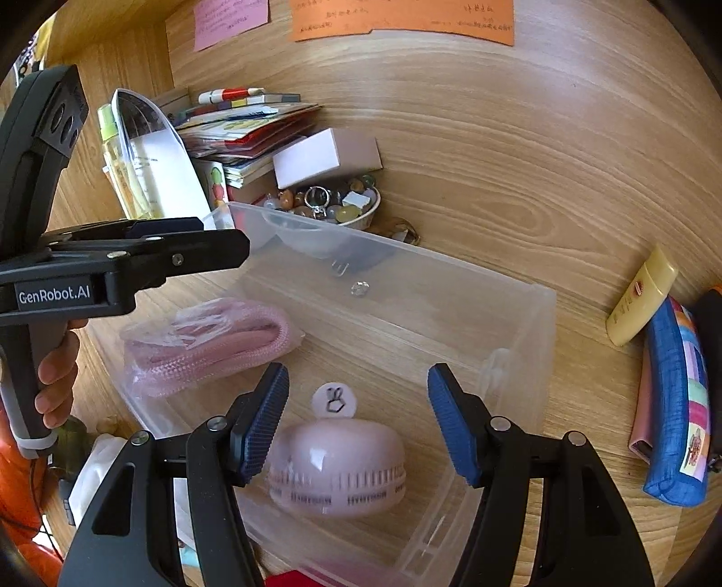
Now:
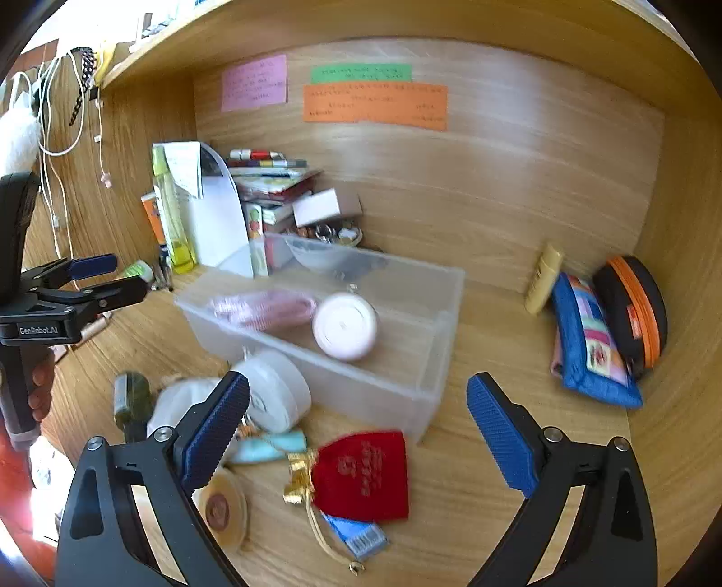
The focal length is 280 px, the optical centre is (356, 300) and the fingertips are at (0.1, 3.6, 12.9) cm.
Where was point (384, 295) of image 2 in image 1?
[407, 306]
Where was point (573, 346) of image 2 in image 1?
[673, 434]
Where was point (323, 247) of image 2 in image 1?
[313, 226]
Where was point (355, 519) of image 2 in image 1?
out of view
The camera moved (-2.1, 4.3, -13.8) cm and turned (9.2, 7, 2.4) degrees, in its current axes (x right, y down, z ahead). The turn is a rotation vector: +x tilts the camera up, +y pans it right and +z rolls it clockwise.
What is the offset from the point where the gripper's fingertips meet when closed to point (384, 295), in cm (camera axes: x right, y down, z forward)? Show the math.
In image 1: (407, 306)
Lens distortion: small
With the camera's turn undone = (407, 306) rotated by (-9.2, -7, -2.4) degrees = (374, 350)
Disparity in y = 350 - 295 = 55 px
Pixels from centre = 350 - 300 = 50 px
Depth = (focal length × move down - pixels from centre × move ahead) / disparity = (280 × 4.3 - 50 × (-13.8)) / 55 = (1204 - (-690)) / 55 = 1894 / 55 = 34.4 cm
Right of the camera = (x - centre x) × depth / focal length = (384 - 356) × 34.4 / 280 = 3.4 cm
Down from the camera = (y - centre y) × depth / focal length = (295 - 300) × 34.4 / 280 = -0.6 cm
Offset = (right, down, depth) - fingertips = (3.4, -0.6, 34.4) - (0.1, 3.6, 12.9) = (3.3, -4.2, 21.5) cm
If I closed now, would that point be between the fingertips? no
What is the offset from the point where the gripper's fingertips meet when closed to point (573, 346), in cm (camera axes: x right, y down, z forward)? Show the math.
In image 1: (673, 434)
Lens distortion: too large to triangulate
Estimated depth ≈ 21.8 cm
Right of the camera ≈ 22.0 cm
Down from the camera ≈ 4.6 cm
Offset = (right, down, depth) - fingertips = (22.0, 4.6, 21.8) - (0.1, 3.6, 12.9) = (21.9, 1.0, 8.9) cm
If I closed now, would that point be between the fingertips? no
